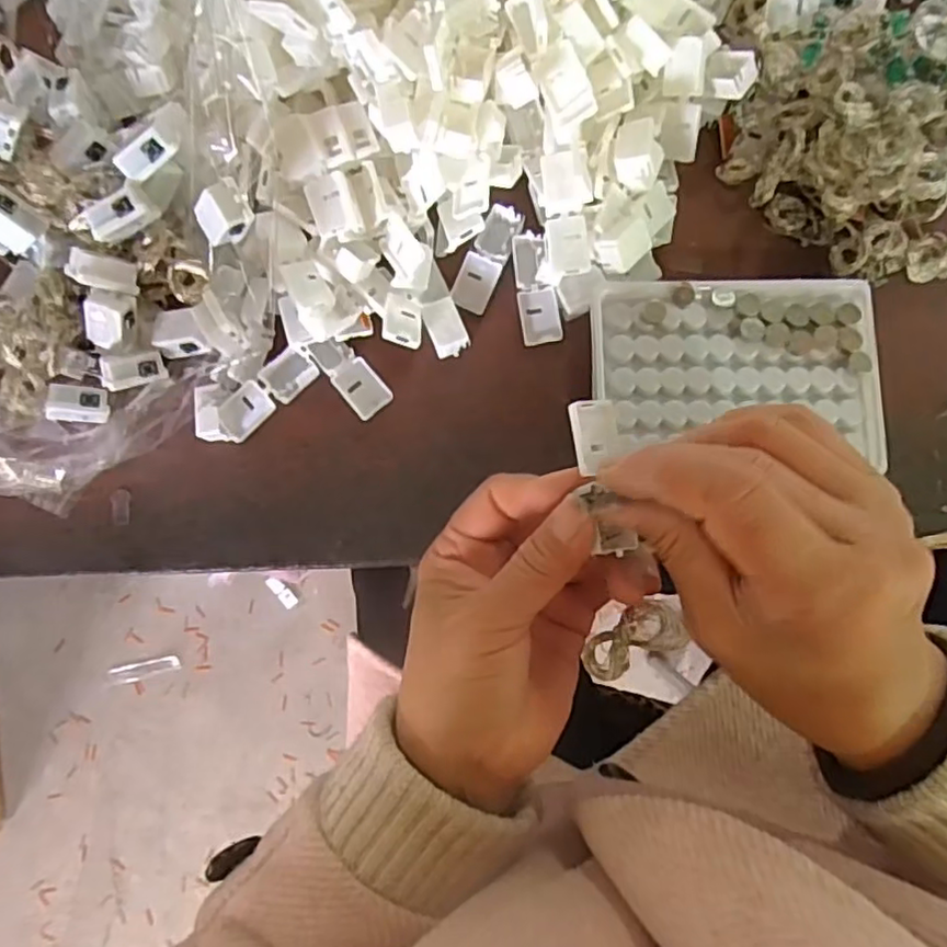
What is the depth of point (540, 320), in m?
0.351
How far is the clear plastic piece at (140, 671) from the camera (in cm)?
104.1
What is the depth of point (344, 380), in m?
0.349
